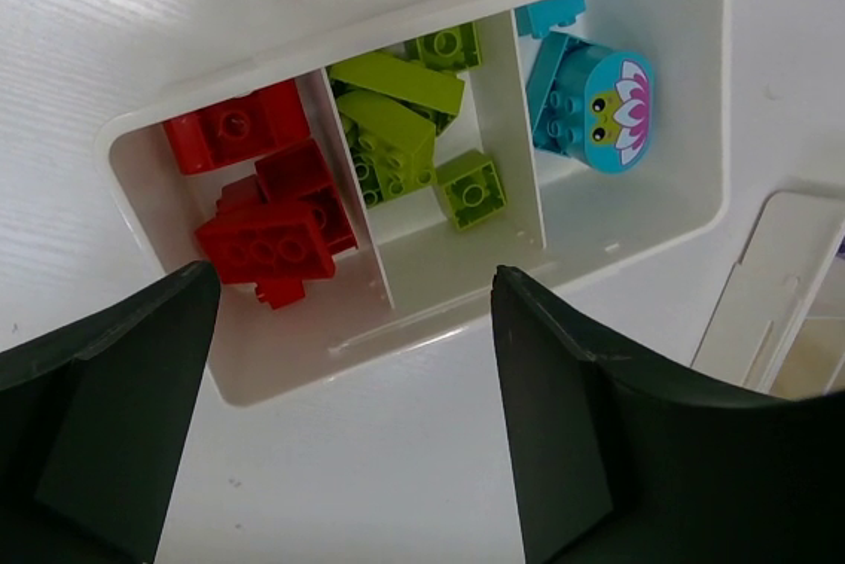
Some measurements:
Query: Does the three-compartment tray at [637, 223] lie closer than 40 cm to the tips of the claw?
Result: yes
